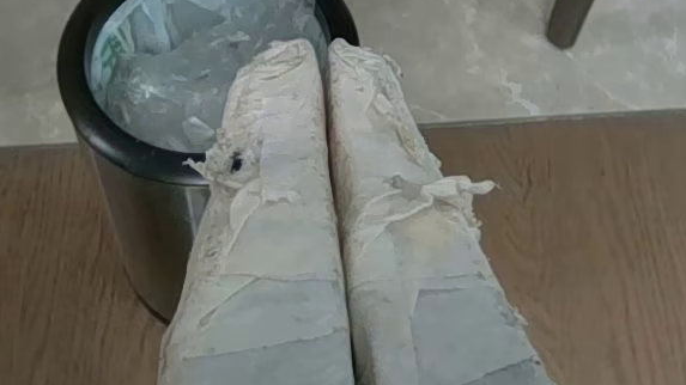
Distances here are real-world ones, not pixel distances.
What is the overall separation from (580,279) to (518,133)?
173mm

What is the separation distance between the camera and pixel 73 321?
0.769 metres

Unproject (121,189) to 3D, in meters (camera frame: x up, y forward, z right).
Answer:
(0.002, 0.521, -0.152)

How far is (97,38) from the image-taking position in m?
0.538

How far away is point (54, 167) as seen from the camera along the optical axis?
840mm

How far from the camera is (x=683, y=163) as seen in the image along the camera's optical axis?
2.921 ft

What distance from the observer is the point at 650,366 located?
79.2 centimetres

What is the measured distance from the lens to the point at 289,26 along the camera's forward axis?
0.539 metres

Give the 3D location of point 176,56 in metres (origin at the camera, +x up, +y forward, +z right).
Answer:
(0.103, 0.576, -0.128)

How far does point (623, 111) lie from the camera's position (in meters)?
0.913

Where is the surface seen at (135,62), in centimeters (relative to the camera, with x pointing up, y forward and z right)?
(9.9, 57.5, -15.9)

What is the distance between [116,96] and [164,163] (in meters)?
0.095

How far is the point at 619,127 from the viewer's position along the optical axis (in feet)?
2.969

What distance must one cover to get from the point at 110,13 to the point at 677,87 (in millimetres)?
672

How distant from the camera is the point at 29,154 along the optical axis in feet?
2.773

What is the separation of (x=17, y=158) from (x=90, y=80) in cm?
38.0
